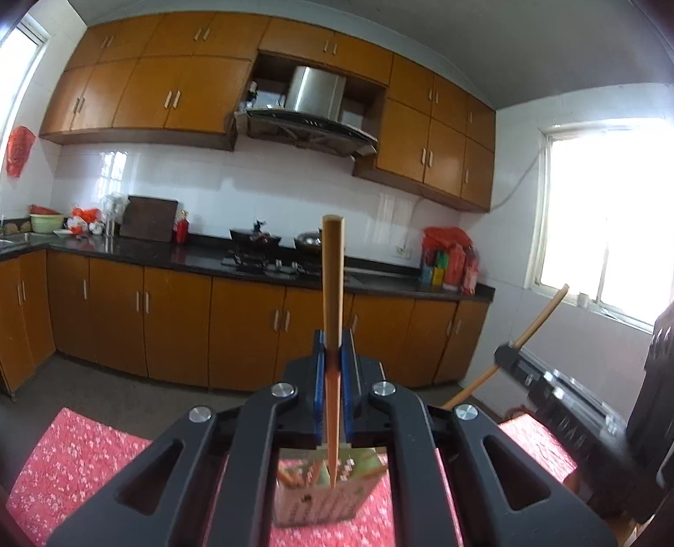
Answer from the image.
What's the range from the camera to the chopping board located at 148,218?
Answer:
1.47 m
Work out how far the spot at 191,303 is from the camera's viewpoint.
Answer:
1.21 m
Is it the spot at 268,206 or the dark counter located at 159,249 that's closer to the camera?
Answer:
The dark counter located at 159,249
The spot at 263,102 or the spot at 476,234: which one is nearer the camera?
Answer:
The spot at 263,102
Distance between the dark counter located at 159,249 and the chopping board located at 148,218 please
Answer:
0.34 m
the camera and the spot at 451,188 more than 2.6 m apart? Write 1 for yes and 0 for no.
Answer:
0
